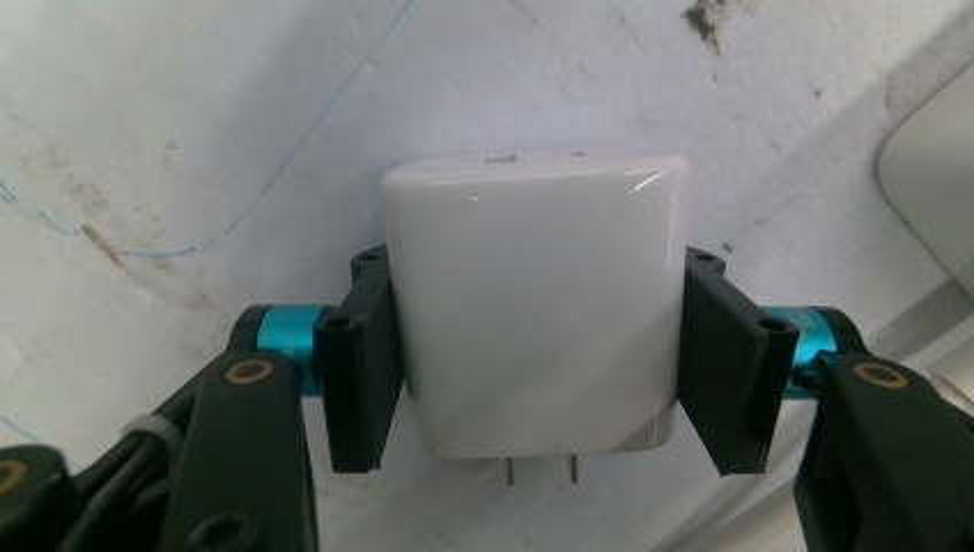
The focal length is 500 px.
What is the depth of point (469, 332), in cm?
7.7
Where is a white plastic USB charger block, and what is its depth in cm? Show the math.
Position in the image: (536, 235)
Edges: (397, 308), (680, 299)
Apparent size = √((680 − 397)² + (308 − 299)²) = 283 px
Physical size ≈ 4.3 cm
Depth = focal length × physical size ÷ apparent size = 500 × 4.3 ÷ 283 = 7.6 cm
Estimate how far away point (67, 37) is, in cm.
9.0
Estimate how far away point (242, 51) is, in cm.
9.0
